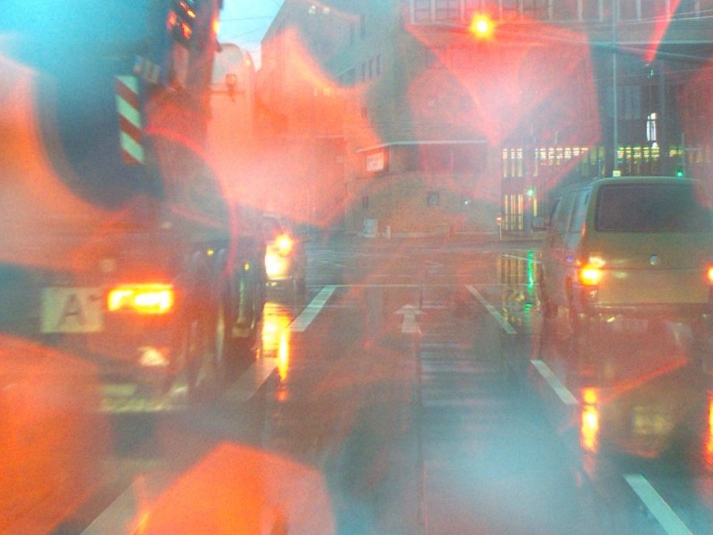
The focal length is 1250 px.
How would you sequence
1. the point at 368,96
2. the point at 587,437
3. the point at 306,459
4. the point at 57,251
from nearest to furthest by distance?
1. the point at 306,459
2. the point at 57,251
3. the point at 368,96
4. the point at 587,437

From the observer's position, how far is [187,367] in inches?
328

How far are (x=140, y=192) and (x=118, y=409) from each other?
156 centimetres

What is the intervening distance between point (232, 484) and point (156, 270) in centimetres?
154

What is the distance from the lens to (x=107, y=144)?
9.19m

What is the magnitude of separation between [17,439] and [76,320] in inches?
31.5

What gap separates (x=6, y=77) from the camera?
29.6ft

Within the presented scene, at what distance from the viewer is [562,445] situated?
14.3m

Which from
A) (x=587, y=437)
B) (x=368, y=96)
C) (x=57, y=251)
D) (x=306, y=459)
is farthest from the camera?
(x=587, y=437)

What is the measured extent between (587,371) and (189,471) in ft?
23.8

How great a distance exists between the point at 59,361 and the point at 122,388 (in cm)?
44

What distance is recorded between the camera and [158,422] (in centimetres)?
825

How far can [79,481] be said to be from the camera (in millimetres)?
8292

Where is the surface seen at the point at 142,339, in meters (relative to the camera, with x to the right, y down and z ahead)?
(-1.38, 0.44, 8.28)

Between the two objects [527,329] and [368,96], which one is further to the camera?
[527,329]

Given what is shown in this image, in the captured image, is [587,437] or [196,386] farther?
[587,437]

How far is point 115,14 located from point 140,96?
1.89ft

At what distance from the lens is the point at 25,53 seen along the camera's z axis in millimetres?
8949

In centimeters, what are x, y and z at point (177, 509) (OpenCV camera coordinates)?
(-115, 149, 831)

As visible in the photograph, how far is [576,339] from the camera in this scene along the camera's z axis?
14747 millimetres

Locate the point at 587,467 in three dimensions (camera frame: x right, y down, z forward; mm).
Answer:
(2630, 2173, 14199)

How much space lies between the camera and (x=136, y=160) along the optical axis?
9270mm

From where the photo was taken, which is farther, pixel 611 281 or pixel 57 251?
pixel 611 281
